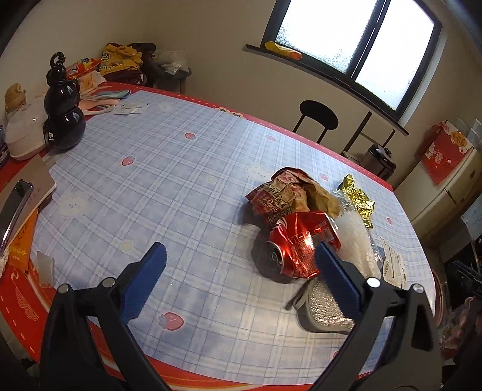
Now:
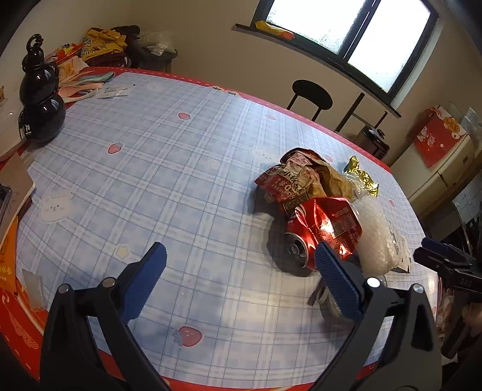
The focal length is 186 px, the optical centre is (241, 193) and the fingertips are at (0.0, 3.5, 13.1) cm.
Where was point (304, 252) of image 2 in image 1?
[281, 260]
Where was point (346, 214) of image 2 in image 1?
[325, 228]
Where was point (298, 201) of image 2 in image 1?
[281, 214]
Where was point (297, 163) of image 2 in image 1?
[282, 181]
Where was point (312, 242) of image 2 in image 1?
[289, 251]
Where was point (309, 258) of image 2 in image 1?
[285, 265]
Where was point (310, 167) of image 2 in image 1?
[296, 185]
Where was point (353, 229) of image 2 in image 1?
[331, 242]
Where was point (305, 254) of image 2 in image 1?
[282, 262]
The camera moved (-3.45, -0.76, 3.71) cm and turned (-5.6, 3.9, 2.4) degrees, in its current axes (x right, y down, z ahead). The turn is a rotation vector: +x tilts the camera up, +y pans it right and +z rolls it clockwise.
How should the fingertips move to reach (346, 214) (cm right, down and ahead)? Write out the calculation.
Same point in image 1: (325, 228)
Lens distortion: too large to triangulate
Depth ~ 21.1 cm
Right of the camera ~ 13.6 cm
Down from the camera ~ 2.8 cm
From the fingertips = (right, down, depth) - fingertips = (13.6, 2.8, 21.1) - (0.0, 3.5, 13.1) = (13.6, -0.7, 8.0) cm
Would the fingertips close on that exact spot? no
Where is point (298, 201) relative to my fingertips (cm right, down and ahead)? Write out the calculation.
Same point in image 1: (281, 214)
Lens distortion: small
With the camera's turn undone = (281, 214) rotated by (5.6, -3.9, -2.4) degrees = (268, 194)
Parallax in x = 268 - 298 = -30 px
Pixels from centre = 268 - 241 = 27 px
Depth = (focal length * move right - pixels from centre * move ahead) / parallax = (186 * (-3.45) - 27 * 3.71) / (-30) = (-641.7 - 100.17) / (-30) = -741.87 / (-30) = 24.7 cm
Right of the camera ~ 7.8 cm
Down from the camera ~ 1.1 cm
From the fingertips = (right, down, depth) - fingertips = (7.8, 1.1, 24.7) - (0.0, 3.5, 13.1) = (7.8, -2.4, 11.6) cm
Would the fingertips close on that exact spot? no
